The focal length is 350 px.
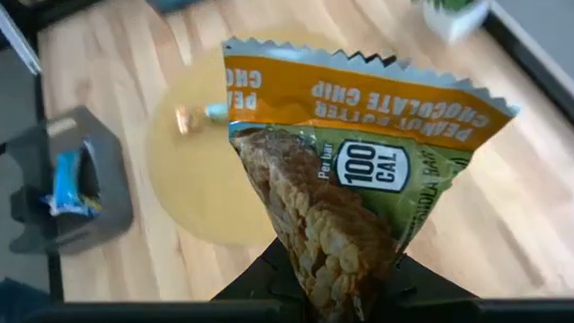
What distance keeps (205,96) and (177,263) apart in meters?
0.268

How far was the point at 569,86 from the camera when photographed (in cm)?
44.4

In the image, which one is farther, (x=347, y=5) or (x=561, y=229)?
(x=347, y=5)

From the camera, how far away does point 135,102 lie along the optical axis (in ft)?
2.002

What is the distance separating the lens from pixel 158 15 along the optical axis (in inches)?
27.01

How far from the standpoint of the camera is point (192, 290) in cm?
45.9

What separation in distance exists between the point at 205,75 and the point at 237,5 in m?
0.158

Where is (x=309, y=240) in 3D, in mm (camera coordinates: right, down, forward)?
(4, 16, 68)

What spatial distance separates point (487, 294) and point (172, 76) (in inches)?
22.42

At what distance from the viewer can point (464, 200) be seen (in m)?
0.429

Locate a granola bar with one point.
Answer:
(346, 163)

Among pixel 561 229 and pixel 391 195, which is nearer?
pixel 391 195

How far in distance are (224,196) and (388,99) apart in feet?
1.484

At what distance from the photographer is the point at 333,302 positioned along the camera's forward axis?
67mm

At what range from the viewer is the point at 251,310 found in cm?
3.4

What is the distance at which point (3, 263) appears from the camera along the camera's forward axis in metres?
0.531

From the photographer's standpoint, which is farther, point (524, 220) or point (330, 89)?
point (524, 220)

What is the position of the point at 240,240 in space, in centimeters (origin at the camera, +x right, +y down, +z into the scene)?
(-6.2, 10.7, 47.0)
